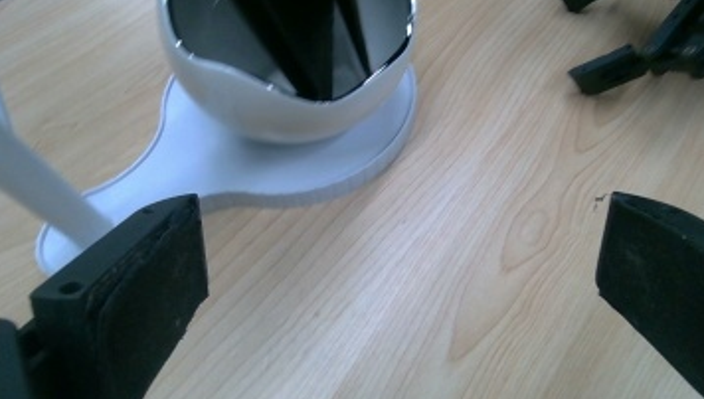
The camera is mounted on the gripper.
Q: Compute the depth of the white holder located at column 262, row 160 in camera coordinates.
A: about 25.5 cm
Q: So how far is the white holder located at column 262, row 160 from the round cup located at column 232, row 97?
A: about 6.1 cm
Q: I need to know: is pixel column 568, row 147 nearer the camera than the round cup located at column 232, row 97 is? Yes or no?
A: no
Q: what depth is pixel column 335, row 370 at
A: about 20.4 cm
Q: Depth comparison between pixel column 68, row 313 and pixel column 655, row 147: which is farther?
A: pixel column 655, row 147
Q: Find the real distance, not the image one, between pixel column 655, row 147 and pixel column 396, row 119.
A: about 16.4 cm
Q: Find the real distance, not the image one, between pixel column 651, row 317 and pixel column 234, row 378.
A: about 17.8 cm
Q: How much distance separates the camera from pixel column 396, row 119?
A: about 26.7 cm
